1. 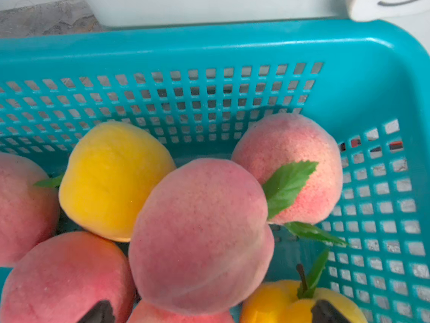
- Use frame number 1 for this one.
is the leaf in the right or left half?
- right
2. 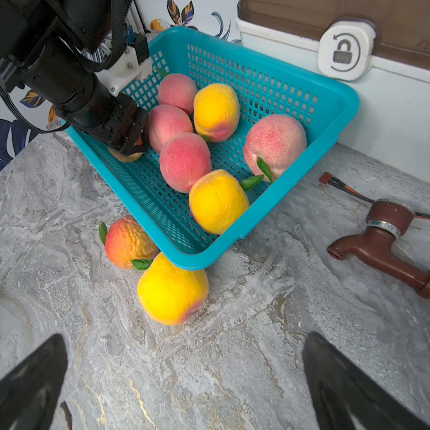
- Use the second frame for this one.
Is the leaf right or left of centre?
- left
